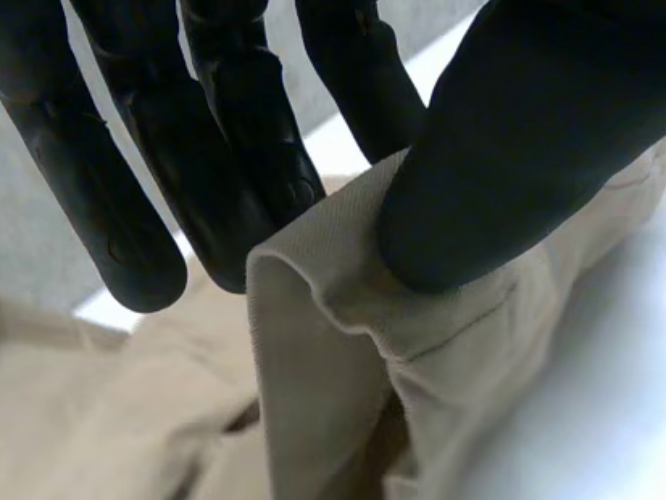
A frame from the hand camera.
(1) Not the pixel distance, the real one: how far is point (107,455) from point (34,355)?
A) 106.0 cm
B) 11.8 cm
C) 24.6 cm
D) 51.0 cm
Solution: B)
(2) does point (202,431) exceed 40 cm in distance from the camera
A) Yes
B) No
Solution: B)
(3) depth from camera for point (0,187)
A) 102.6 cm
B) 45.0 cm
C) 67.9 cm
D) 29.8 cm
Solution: C)
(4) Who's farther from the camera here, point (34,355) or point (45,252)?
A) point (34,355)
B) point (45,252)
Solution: B)
